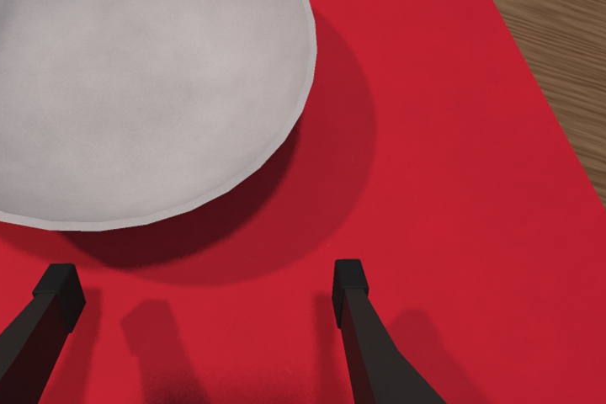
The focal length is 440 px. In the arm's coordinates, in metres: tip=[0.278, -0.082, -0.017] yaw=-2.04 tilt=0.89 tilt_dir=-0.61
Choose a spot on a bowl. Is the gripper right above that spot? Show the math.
Bowl: at (100, 103)
Going straight down, the gripper lands at: (203, 295)
Error right in the image ≈ -0.051 m
Error up in the image ≈ 0.088 m
Image right, in the arm's axes = (cos(yaw), sin(yaw)) = (cos(-2.04), sin(-2.04)) = (-0.452, -0.892)
Image up, in the arm's axes = (-sin(yaw), cos(yaw)) = (0.892, -0.452)
Move = error right * image right + error up * image up = -0.051 * (-0.452, -0.892) + 0.088 * (0.892, -0.452) = (0.102, 0.006) m
Target = tip + move = (0.278, -0.082) + (0.102, 0.006) = (0.380, -0.076) m
Length of the move = sqrt(0.102^2 + 0.006^2) = 0.102 m
Lined up (within 0.02 m)? 0.102 >= 0.02, so no
